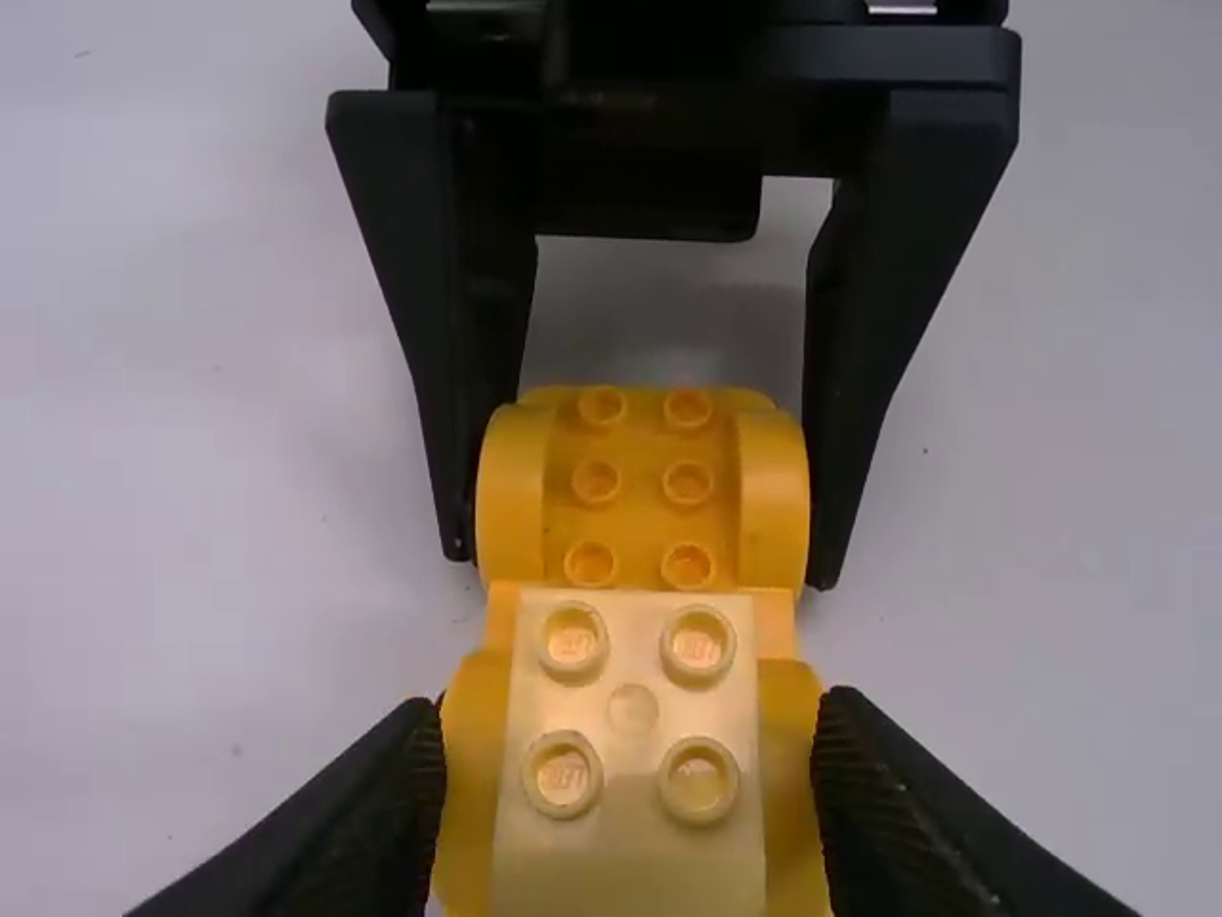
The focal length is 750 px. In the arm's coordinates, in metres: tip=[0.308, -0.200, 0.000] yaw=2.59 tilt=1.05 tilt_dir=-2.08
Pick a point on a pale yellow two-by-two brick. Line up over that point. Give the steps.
Pale yellow two-by-two brick: at (631, 805)
Going straight down, the gripper lands at: (631, 736)
Error right in the image ≈ 0.000 m
Error up in the image ≈ -0.008 m
Image right, in the arm's axes = (cos(yaw), sin(yaw)) = (cos(2.59), sin(2.59)) = (-0.852, 0.524)
Image up, in the arm's axes = (-sin(yaw), cos(yaw)) = (-0.524, -0.852)
Move = error right × image right + error up × image up = 0.000 × (-0.852, 0.524) + (-0.008) × (-0.524, -0.852) = (0.004, 0.007) m
New position = tip + move = (0.308, -0.200) + (0.004, 0.007) = (0.312, -0.193) m
Length of the move = √(0.004² + 0.007²) = 0.008 m
Lined up already (within 0.02 m)? 0.008 < 0.02, so yes
